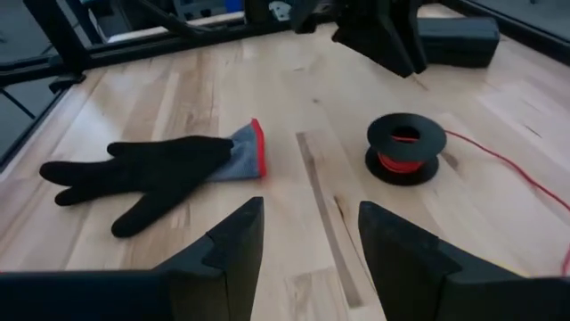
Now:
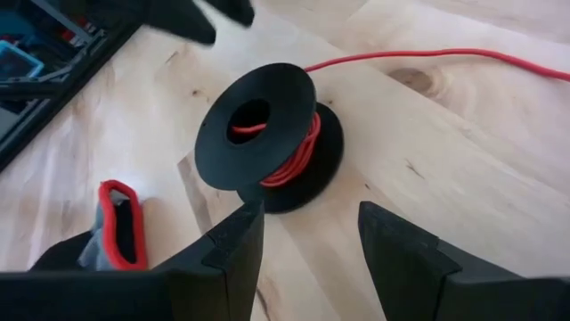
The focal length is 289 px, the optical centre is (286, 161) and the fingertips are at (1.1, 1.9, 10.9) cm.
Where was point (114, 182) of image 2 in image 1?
[256, 121]
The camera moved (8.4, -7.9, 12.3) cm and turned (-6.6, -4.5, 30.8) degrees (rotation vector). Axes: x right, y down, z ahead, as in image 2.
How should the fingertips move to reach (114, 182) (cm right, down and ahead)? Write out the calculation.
Match in image 1: (256, 121)
Lens distortion: small
With the camera's turn undone = (256, 121) rotated by (6.6, 4.5, -30.8) degrees = (252, 104)
Disparity in x = 252 − 114 = 138 px
Pixels from centre = 252 − 286 = -34 px
Depth = (focal length × move right − pixels from centre × move ahead) / disparity = (289 × 8.4 − (-34) × 12.3) / 138 = (2427.6 − (-418.2)) / 138 = 2845.8 / 138 = 20.6 cm
Right of the camera = (x − centre x) × depth / focal length = (114 − 286) × 20.6 / 289 = -12.3 cm
Down from the camera = (y − centre y) × depth / focal length = (182 − 161) × 20.6 / 289 = 1.5 cm
From the fingertips = (right, down, depth) − fingertips = (-12.3, 1.5, 20.6) − (1.1, 1.9, 10.9) = (-13.4, -0.4, 9.7) cm
If I closed now, would that point be between the fingertips? no
